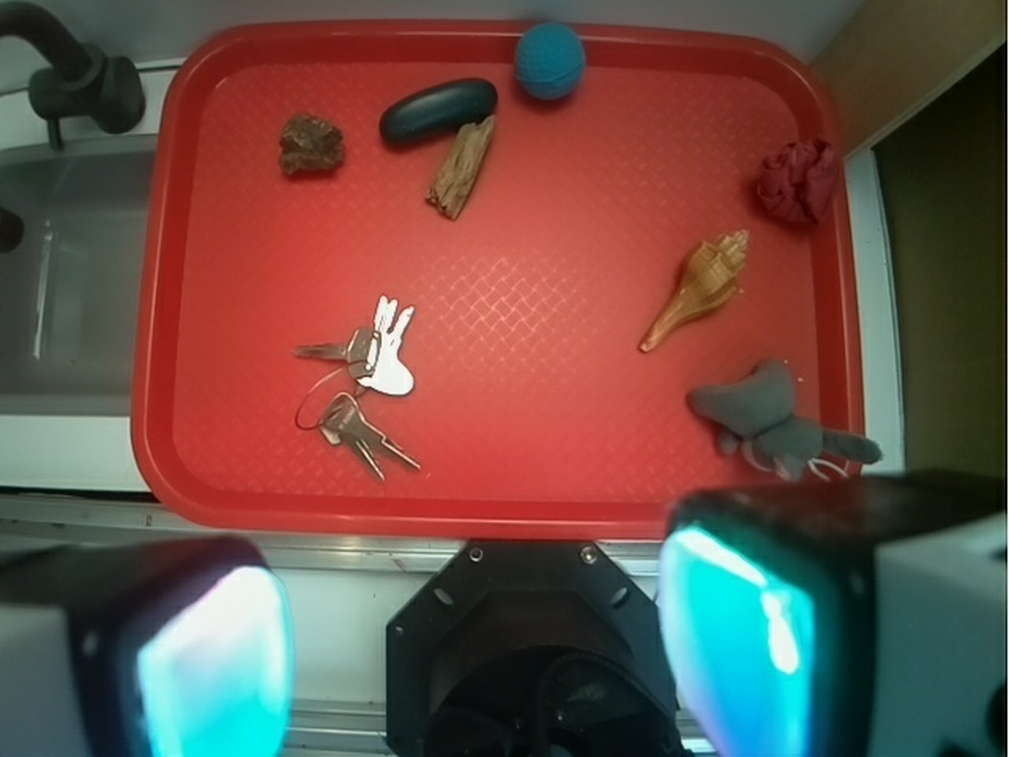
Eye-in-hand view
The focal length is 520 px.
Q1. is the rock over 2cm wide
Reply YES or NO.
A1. YES

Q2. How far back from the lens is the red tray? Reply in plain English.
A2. Estimated at 29.9cm.

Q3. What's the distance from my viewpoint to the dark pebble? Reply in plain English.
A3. I'd estimate 30.1cm.

